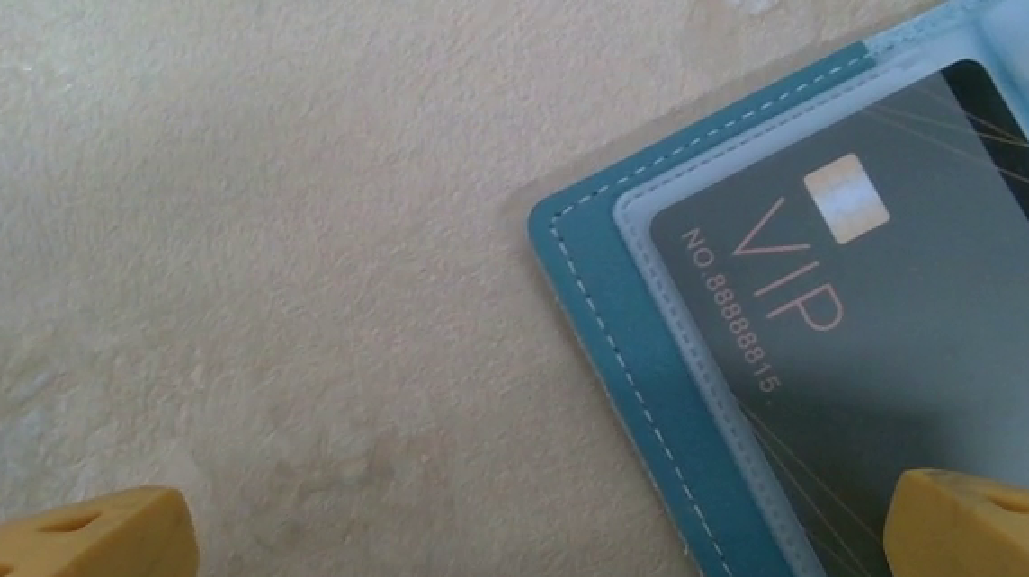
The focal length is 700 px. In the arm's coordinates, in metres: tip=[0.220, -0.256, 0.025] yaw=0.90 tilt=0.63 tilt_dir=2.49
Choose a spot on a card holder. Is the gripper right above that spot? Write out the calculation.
Card holder: at (880, 182)
Where the gripper would land: (533, 497)
Gap right in the image ≈ 0.051 m
Gap up in the image ≈ 0.045 m
Image right, in the arm's axes = (cos(yaw), sin(yaw)) = (cos(0.90), sin(0.90)) = (0.622, 0.783)
Image up, in the arm's axes = (-sin(yaw), cos(yaw)) = (-0.783, 0.622)
Move = gap right × image right + gap up × image up = 0.051 × (0.622, 0.783) + 0.045 × (-0.783, 0.622) = (-0.004, 0.068) m
Goal = tip + move = (0.220, -0.256) + (-0.004, 0.068) = (0.216, -0.188) m
Length of the move = √((-0.004)² + 0.068²) = 0.068 m
Lined up (within 0.02 m)? 0.068 ≥ 0.02, so no
